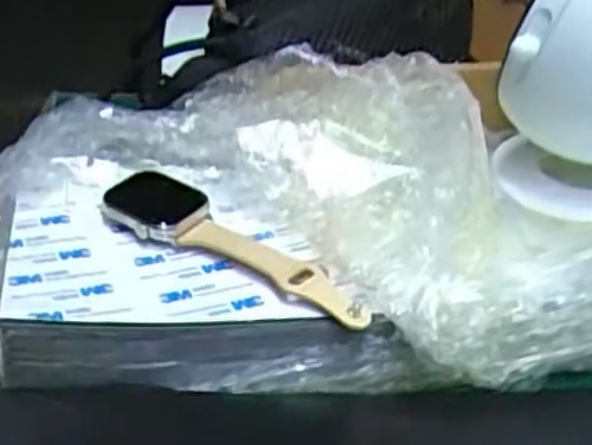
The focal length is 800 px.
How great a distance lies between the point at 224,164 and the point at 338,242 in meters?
0.087

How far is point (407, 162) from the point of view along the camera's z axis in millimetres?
357

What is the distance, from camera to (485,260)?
324 millimetres

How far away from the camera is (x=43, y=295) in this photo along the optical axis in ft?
0.981

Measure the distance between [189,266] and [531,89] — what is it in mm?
159

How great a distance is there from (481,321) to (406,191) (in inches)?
2.64

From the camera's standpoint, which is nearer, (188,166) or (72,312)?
(72,312)

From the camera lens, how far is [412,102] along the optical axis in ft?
1.204

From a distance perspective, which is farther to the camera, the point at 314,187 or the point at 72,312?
the point at 314,187

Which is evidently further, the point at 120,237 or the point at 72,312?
the point at 120,237

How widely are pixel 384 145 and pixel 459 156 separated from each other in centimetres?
3.3

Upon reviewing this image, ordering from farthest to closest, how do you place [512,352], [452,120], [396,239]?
[452,120]
[396,239]
[512,352]

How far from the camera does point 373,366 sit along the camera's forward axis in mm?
316

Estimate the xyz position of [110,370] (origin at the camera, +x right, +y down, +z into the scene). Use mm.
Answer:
(-72, 57, 305)

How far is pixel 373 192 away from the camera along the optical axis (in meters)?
0.341

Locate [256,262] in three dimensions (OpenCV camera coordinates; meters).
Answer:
(-0.016, 0.016, 0.323)

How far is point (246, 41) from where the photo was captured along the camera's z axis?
1.295 feet

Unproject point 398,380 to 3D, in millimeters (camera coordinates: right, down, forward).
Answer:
(41, 64, 321)

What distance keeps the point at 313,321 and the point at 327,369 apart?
2.1 cm

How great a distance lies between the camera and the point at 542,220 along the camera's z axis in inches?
14.46

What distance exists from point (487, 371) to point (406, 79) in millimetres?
165

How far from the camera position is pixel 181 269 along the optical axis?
327 millimetres

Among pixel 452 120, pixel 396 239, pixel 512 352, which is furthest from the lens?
pixel 452 120
